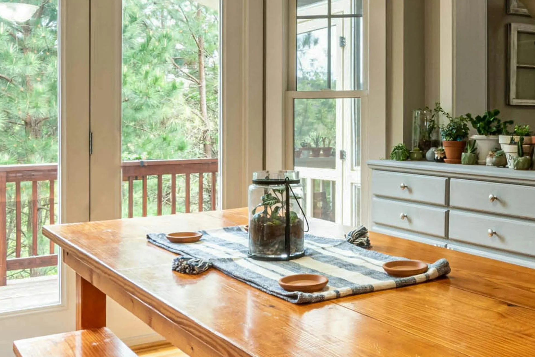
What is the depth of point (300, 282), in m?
1.541
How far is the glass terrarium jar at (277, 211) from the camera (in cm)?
183.6
